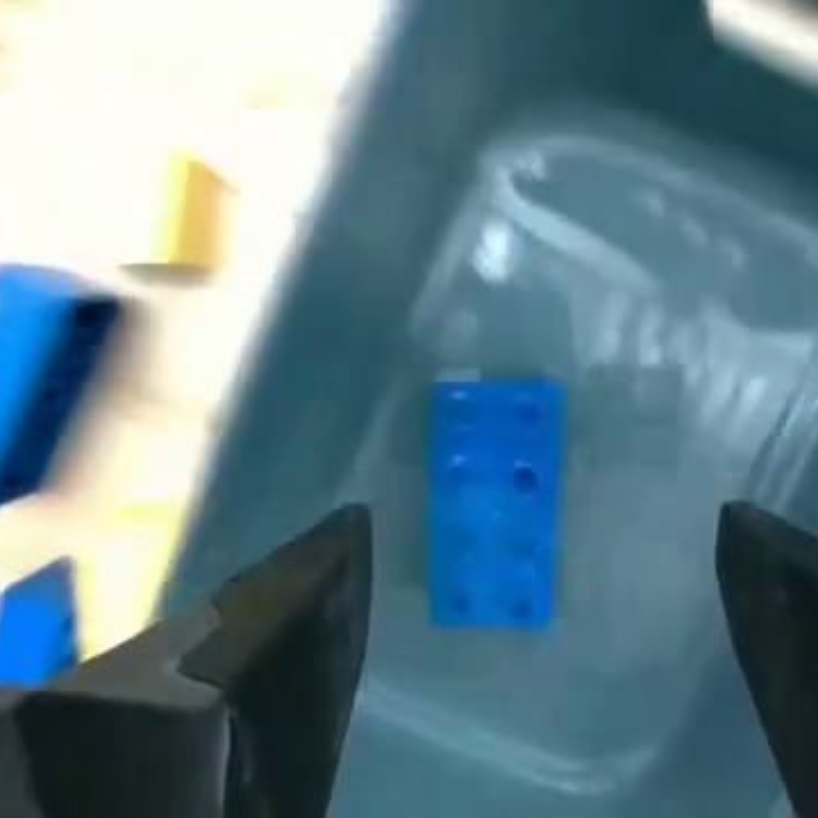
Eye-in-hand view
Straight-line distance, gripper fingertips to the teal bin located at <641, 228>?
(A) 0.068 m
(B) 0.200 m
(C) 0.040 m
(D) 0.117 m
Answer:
D
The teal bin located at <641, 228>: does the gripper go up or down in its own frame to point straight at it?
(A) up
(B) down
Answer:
A
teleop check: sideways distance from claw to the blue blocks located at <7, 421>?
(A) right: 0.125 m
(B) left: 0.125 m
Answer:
B
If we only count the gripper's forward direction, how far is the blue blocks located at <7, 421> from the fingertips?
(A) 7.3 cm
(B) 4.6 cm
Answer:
A
